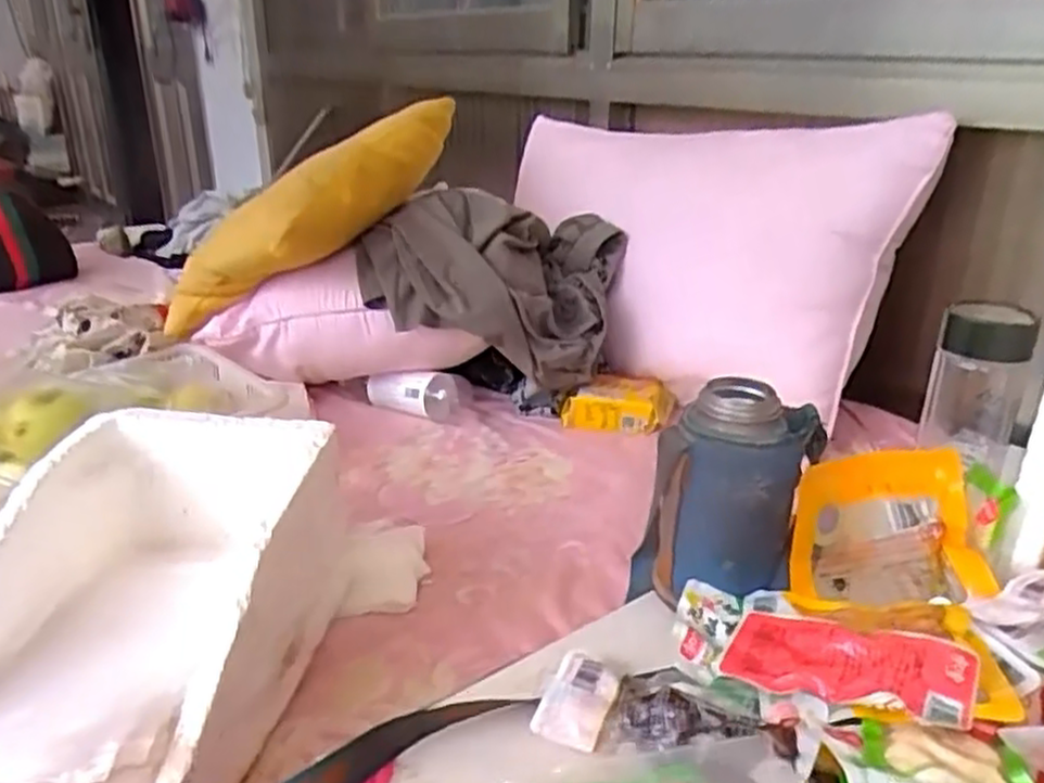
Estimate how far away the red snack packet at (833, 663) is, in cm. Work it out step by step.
Endpoints: (730, 640), (977, 687)
Real size ≈ 15.3 cm
Apparent size = √((977 − 730)² + (687 − 640)²) = 251 px
Focal length ≈ 800 px
Distance from the camera = focal length × real size / apparent size = 800 × 15.3 / 251 = 48.8 cm
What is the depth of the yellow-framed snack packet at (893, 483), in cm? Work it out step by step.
Endpoints: (789, 582), (999, 583)
Real size ≈ 15.2 cm
Apparent size = √((999 − 789)² + (583 − 582)²) = 210 px
Distance from the camera = focal length × real size / apparent size = 800 × 15.2 / 210 = 57.9 cm
